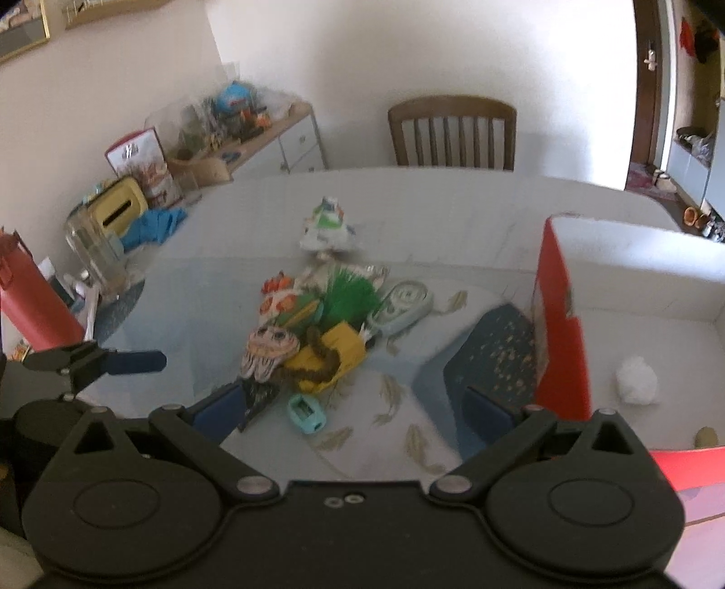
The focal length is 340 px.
In this picture, how far from the camera is the green tuft at (351, 295), in inches? Roughly is fine.
14

what is distance between the dark blue speckled lid at (494, 358) and the teal clip at (306, 413)
I need it in inches. Roughly is fine.
7

Where along the depth axis is the teal clip at (306, 413), counting from the camera, in inches? Roughly is fine.
11

Taking 4.6 in as the threshold, is the white ball at (637, 379) beyond it from the camera? Answer yes or no.
yes

what is distance of the round pale case at (401, 304) to the camera
I need it in inches. Roughly is fine.
14

camera to the red box at (560, 326) distance pls
I need it in inches. Roughly is fine.
8

